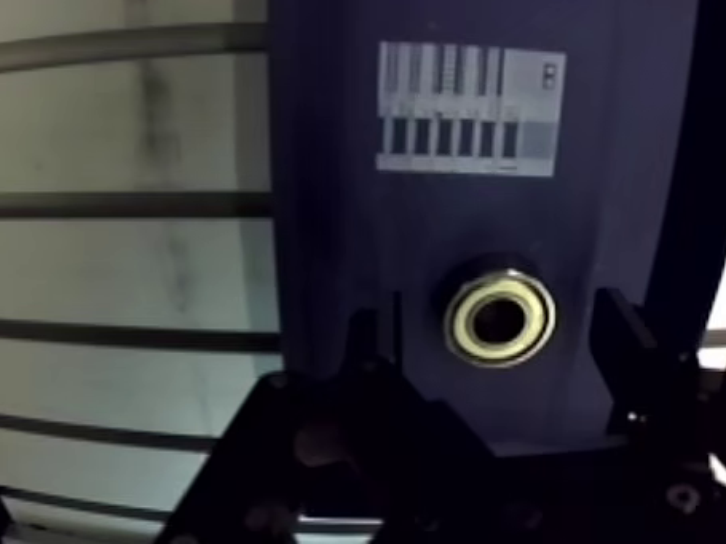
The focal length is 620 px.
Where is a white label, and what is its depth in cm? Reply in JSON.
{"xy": [468, 96], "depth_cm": 16.0}
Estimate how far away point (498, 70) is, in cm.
15.7
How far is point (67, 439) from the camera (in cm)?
22.4
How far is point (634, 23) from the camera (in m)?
0.15
